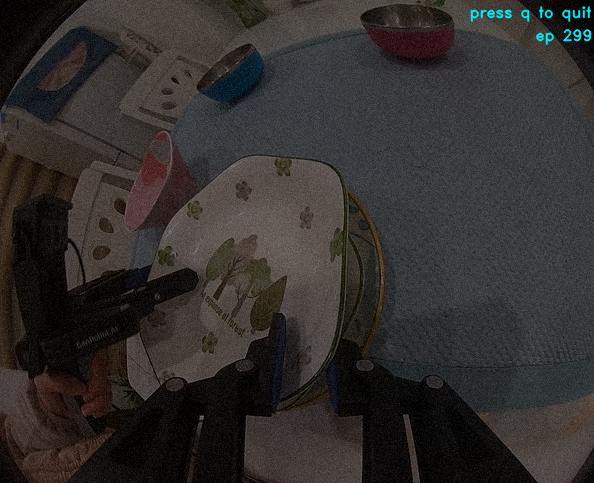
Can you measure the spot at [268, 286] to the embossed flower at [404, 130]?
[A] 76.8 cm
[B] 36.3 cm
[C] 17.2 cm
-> [C] 17.2 cm
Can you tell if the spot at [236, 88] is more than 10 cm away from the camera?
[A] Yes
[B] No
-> [A] Yes
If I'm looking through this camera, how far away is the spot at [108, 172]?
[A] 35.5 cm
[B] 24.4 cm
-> [A] 35.5 cm
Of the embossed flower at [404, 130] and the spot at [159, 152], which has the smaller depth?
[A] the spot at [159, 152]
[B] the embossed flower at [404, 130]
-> [B] the embossed flower at [404, 130]
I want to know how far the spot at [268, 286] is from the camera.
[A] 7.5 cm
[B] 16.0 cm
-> [B] 16.0 cm
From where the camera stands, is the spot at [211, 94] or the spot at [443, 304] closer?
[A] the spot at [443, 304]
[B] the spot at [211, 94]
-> [A] the spot at [443, 304]
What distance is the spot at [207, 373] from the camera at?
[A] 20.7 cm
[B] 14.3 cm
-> [B] 14.3 cm
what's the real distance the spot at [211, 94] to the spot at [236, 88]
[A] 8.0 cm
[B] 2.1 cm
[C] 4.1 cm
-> [C] 4.1 cm
